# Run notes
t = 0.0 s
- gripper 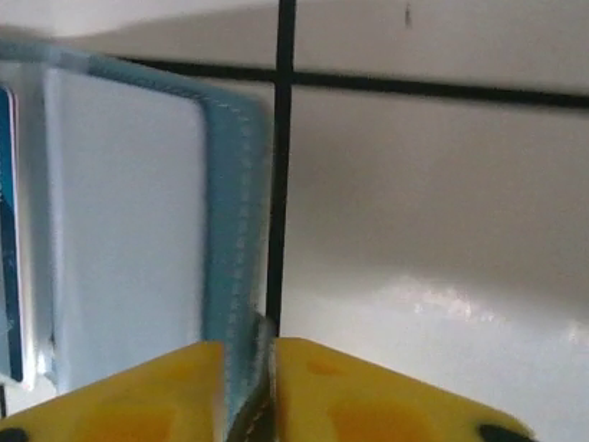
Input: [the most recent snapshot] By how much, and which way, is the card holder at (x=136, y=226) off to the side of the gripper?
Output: left: 2.7 centimetres
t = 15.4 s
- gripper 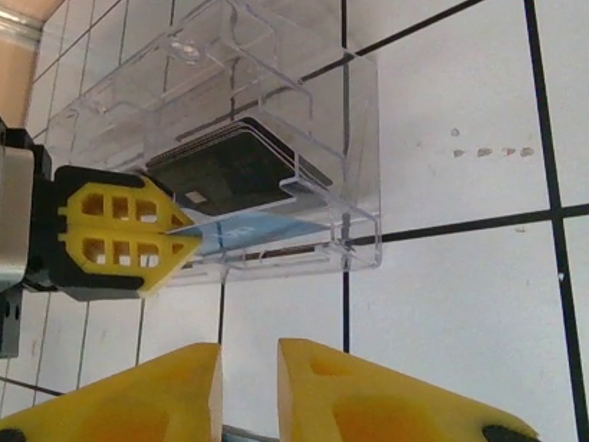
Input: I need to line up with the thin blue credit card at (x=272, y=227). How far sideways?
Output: right: 1.5 centimetres
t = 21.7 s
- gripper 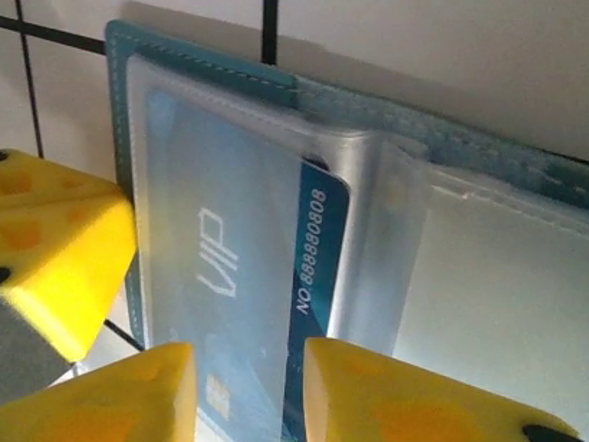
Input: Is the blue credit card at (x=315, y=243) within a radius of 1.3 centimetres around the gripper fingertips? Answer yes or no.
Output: no
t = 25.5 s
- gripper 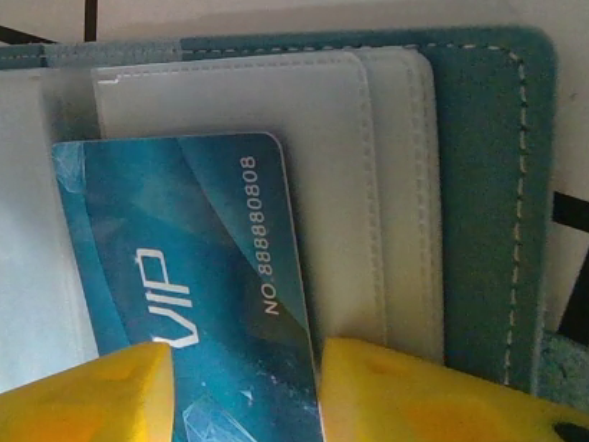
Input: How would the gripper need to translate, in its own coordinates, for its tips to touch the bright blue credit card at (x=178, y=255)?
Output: left: 1.2 centimetres, up: 1.2 centimetres and forward: 1.5 centimetres
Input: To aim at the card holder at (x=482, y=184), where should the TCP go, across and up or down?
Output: right: 3.0 centimetres and up: 3.7 centimetres
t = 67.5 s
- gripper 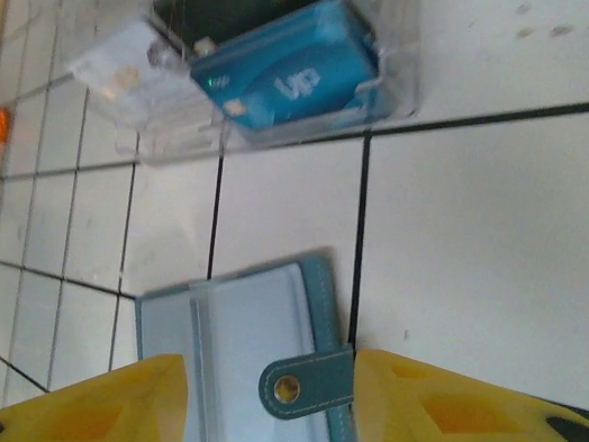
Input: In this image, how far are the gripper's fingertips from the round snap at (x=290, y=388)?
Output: 8.1 centimetres
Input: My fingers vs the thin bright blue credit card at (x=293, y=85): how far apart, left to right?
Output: right: 1.3 centimetres
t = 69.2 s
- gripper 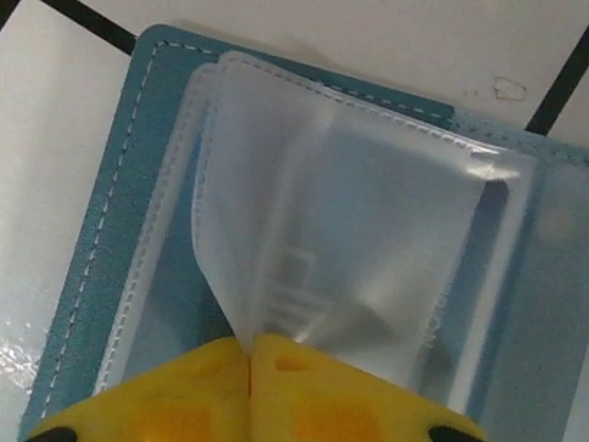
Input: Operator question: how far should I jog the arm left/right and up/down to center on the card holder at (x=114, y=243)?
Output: left: 2.5 centimetres and up: 1.2 centimetres
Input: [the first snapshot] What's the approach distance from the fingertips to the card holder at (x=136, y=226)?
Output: 5.2 centimetres
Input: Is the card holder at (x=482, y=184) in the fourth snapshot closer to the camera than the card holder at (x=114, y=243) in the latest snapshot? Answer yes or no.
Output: yes
